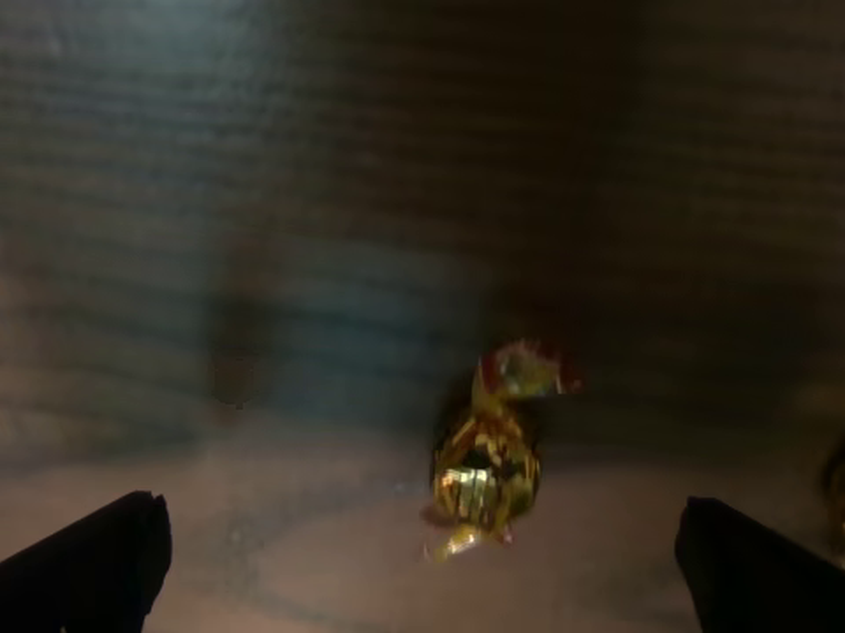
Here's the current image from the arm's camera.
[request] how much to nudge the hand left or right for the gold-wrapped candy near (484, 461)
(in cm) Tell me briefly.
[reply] Around 0.9 centimeters to the right.
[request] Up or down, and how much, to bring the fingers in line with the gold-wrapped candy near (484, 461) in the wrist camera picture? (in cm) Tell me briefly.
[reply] Just 0.6 centimeters up.
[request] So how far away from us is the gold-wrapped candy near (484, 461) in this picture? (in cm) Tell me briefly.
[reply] Roughly 9.9 centimeters from the viewpoint.
